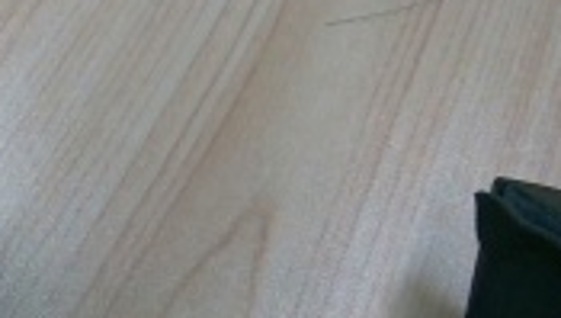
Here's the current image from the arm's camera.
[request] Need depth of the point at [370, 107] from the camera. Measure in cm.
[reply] It's roughly 12.3 cm from the lens.
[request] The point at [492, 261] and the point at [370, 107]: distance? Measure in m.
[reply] They're about 0.044 m apart.
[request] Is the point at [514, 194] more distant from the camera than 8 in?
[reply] no
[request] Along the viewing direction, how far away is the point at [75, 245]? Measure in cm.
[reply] I'd say 10.1 cm.
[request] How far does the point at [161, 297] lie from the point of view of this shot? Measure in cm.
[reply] I'd say 10.0 cm.
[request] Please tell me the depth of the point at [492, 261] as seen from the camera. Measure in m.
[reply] Depth: 0.085 m.
